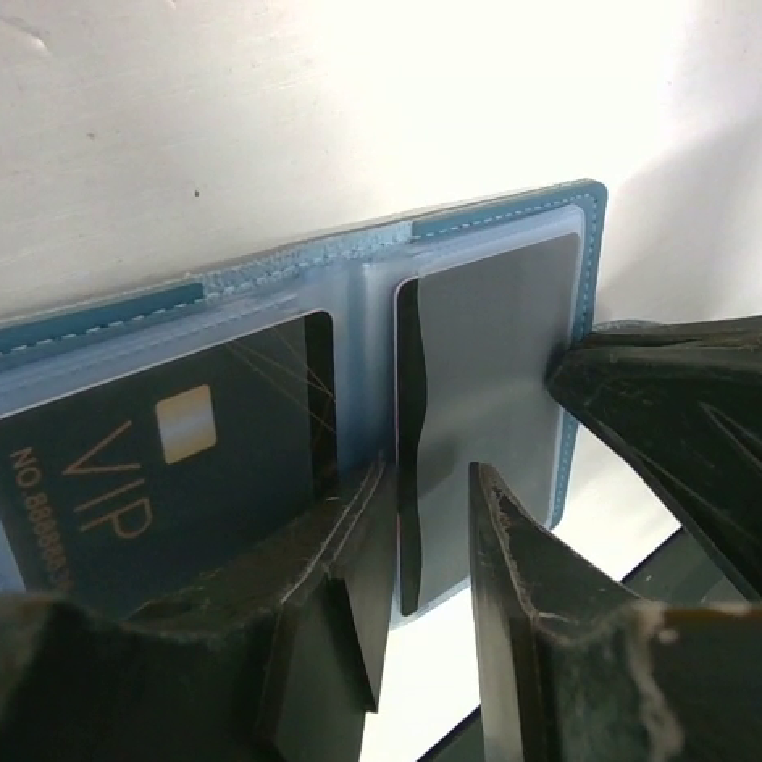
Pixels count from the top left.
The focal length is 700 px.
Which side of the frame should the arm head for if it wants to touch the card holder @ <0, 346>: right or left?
Left

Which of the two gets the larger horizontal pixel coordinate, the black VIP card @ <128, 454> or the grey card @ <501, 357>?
The grey card

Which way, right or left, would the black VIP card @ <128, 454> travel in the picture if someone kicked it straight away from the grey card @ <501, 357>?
Left

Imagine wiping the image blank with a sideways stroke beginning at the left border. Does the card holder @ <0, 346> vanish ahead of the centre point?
Yes

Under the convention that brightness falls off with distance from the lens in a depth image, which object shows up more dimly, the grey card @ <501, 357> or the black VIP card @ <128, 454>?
The grey card

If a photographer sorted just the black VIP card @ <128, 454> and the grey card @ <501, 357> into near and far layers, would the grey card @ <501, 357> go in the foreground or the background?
The background

